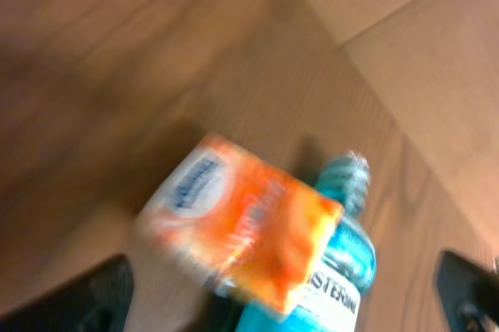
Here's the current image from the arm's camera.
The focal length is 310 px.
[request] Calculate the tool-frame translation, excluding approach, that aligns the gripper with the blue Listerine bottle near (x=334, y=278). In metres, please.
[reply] Go 0.029 m right and 0.050 m down.
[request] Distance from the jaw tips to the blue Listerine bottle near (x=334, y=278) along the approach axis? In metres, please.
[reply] Approx. 0.053 m.
